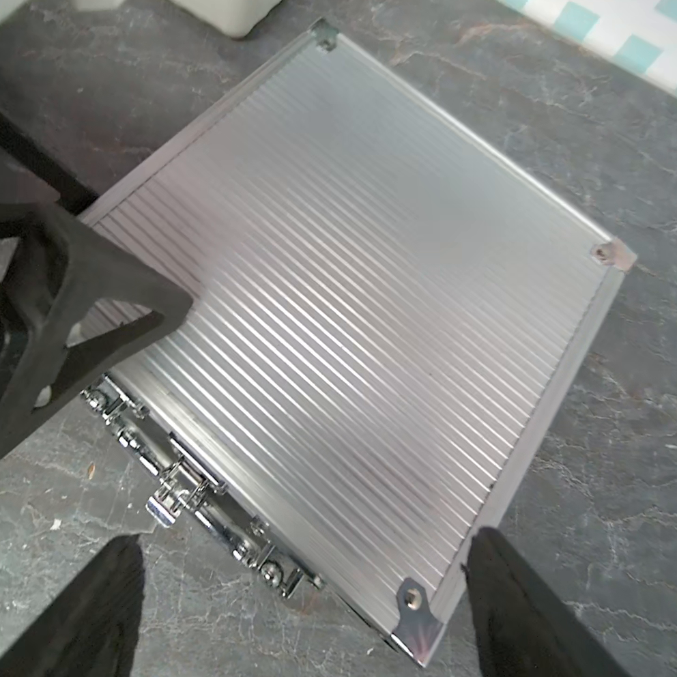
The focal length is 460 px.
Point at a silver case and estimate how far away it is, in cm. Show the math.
Pixel: (402, 282)
Endpoints: (137, 167), (530, 460)
Size in the image = √((530 − 137)² + (460 − 167)²) = 490 px
Physical size ≈ 21.1 cm
Depth = focal length × physical size ÷ size in the image = 460 × 21.1 ÷ 490 = 19.8 cm
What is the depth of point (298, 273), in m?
0.207
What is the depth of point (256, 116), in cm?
23.5
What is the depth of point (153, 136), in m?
0.293
